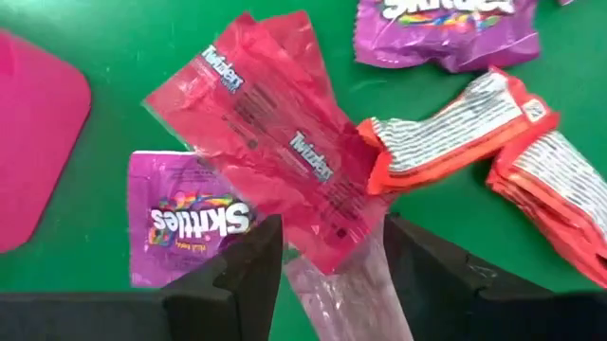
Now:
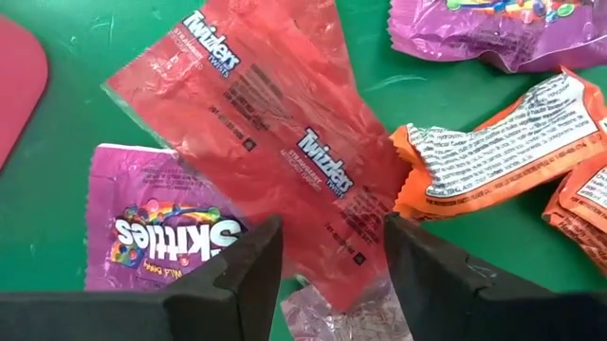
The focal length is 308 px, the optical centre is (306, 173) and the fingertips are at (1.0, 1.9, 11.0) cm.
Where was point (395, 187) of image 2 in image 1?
[366, 170]
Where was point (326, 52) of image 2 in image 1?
[307, 67]
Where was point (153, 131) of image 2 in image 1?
[180, 137]
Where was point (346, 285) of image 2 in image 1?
[332, 254]
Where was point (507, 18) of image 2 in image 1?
[447, 30]
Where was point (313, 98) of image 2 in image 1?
[300, 108]
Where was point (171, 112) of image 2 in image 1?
[192, 121]
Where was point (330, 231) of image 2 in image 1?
[317, 212]
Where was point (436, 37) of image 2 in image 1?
[392, 49]
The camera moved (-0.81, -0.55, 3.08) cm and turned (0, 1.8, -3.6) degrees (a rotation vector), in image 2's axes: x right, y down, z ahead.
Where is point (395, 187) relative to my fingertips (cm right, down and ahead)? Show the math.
Match in image 1: (366, 170)
Lens distortion: small
With the camera's turn undone = (366, 170) rotated by (0, -1.8, 3.6) degrees = (356, 173)
Disparity in x = 356 − 395 = -39 px
Pixels from centre = 356 − 306 = 50 px
Depth = (focal length × move right − pixels from centre × move ahead) / disparity = (308 × (-0.81) − 50 × 3.08) / (-39) = (-249.48 − 154) / (-39) = -403.48 / (-39) = 10.3 cm
Right of the camera = (x − centre x) × depth / focal length = (395 − 306) × 10.3 / 308 = 3.0 cm
Down from the camera = (y − centre y) × depth / focal length = (187 − 173) × 10.3 / 308 = 0.5 cm
From the fingertips = (right, down, depth) − fingertips = (3.0, 0.5, 10.3) − (1.0, 1.9, 11.0) = (2.0, -1.4, -0.7) cm
If I closed now, would that point be between the fingertips? maybe
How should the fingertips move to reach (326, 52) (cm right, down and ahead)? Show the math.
Match in image 1: (307, 67)
Lens distortion: small
With the camera's turn undone = (307, 67) rotated by (0, -1.8, 3.6) degrees = (304, 67)
Disparity in x = 304 − 326 = -22 px
Pixels from centre = 304 − 306 = -2 px
Depth = (focal length × move right − pixels from centre × move ahead) / disparity = (308 × (-0.81) − (-2) × 3.08) / (-22) = (-249.48 − (-6.16)) / (-22) = -243.32 / (-22) = 11.1 cm
Right of the camera = (x − centre x) × depth / focal length = (326 − 306) × 11.1 / 308 = 0.7 cm
Down from the camera = (y − centre y) × depth / focal length = (52 − 173) × 11.1 / 308 = -4.4 cm
From the fingertips = (right, down, depth) − fingertips = (0.7, -4.4, 11.1) − (1.0, 1.9, 11.0) = (-0.3, -6.3, 0.1) cm
If I closed now, would that point be between the fingertips? no
